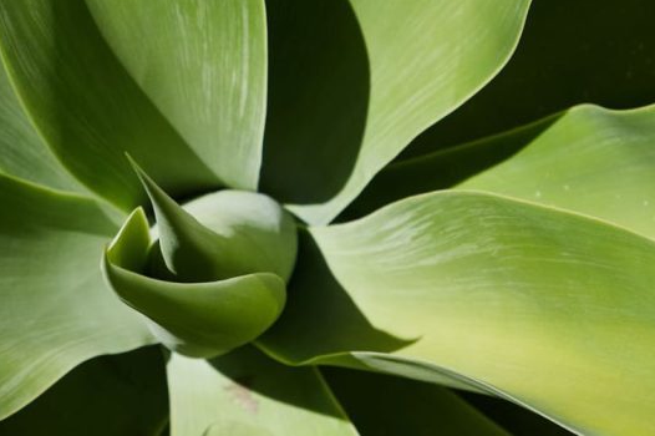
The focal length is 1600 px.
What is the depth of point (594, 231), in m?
0.65
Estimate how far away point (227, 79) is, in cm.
74.0
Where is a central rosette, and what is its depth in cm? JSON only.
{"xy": [206, 268], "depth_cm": 69.1}
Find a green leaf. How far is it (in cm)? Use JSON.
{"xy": [191, 300], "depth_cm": 65.1}
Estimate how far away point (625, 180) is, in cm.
72.5
